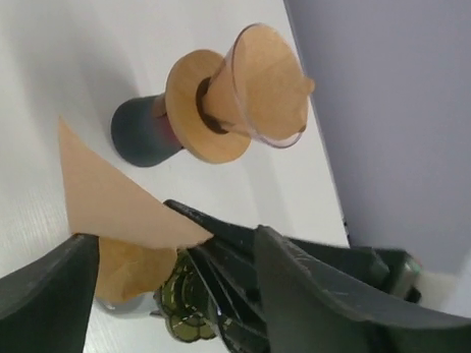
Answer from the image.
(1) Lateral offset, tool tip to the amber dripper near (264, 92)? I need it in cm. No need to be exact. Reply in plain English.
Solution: Measured left/right from the fingertips, the amber dripper near (264, 92) sits 9 centimetres right.
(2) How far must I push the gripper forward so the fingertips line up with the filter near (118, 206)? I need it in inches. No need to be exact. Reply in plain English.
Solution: The remaining forward travel before the fingers are even with the filter near (118, 206) is 1 inch.
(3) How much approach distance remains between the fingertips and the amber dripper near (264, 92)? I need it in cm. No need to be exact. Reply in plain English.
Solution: The amber dripper near (264, 92) lies ahead of the gripper tips, along the gripper axis, by 25 centimetres.
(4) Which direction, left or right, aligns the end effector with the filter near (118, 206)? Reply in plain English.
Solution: From the hand's current position, the filter near (118, 206) is to the left.
